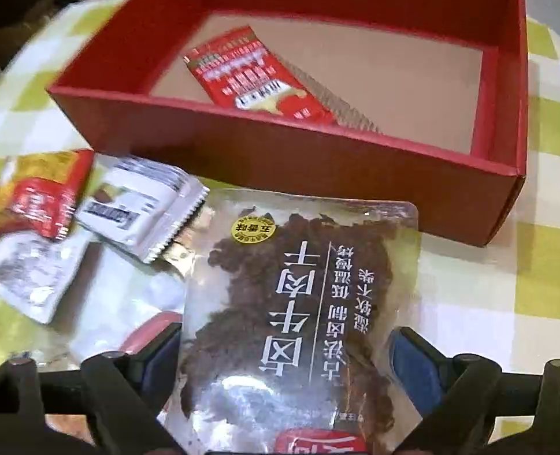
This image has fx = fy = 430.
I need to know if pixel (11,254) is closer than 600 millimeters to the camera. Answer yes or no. Yes
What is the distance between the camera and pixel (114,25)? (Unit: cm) 28.0 centimeters
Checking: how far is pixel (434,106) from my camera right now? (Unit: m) 0.268 meters
